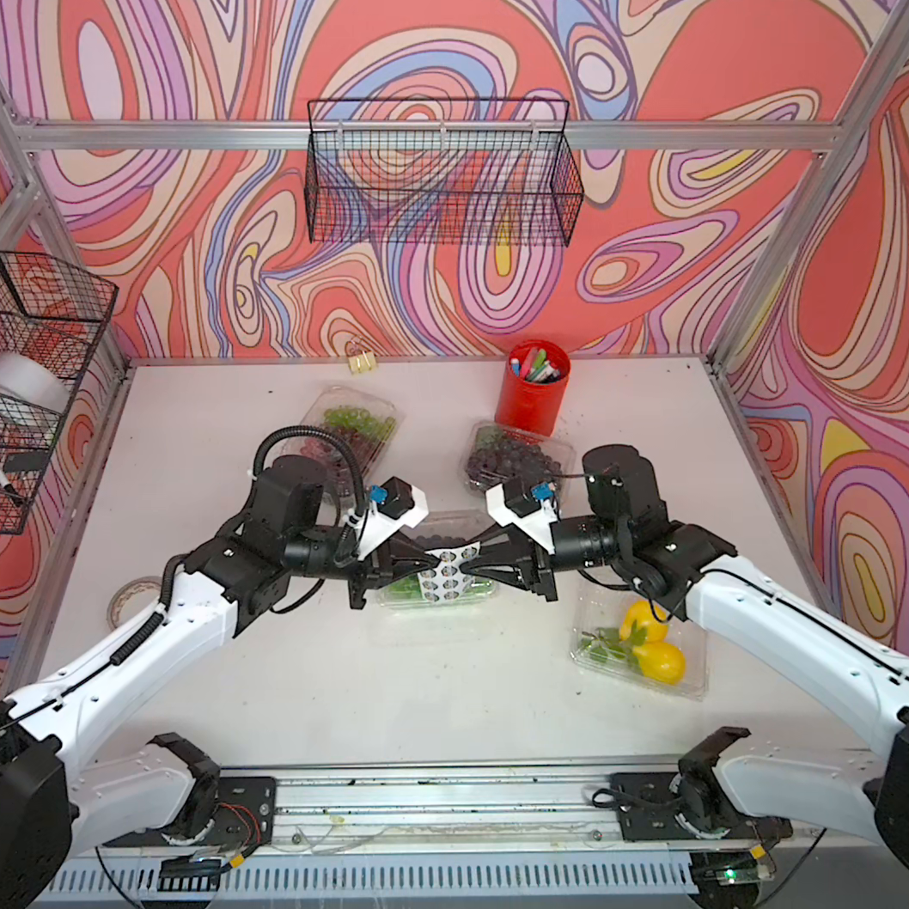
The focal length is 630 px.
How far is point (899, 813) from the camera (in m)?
0.434
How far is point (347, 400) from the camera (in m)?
1.109
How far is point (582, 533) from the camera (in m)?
0.669
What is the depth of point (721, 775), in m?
0.633
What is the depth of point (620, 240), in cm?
106.5
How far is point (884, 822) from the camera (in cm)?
44.9
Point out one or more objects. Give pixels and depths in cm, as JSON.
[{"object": "red pen cup", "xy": [535, 379], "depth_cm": 105.9}]
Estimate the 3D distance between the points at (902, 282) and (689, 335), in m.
0.426
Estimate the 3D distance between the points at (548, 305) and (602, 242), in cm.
15.3
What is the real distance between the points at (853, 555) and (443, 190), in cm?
81.9
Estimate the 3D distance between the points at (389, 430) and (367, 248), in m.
0.315
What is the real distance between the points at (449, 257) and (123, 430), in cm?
66.0
